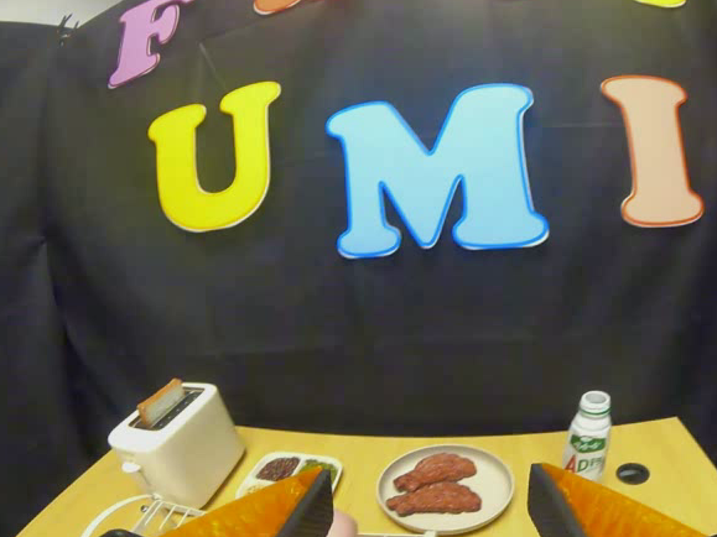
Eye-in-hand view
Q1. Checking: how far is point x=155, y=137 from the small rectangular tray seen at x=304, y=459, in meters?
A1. Approx. 0.751 meters.

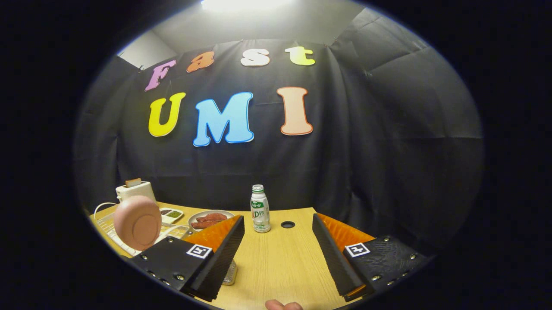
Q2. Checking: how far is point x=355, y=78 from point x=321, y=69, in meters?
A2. Approx. 0.231 meters.

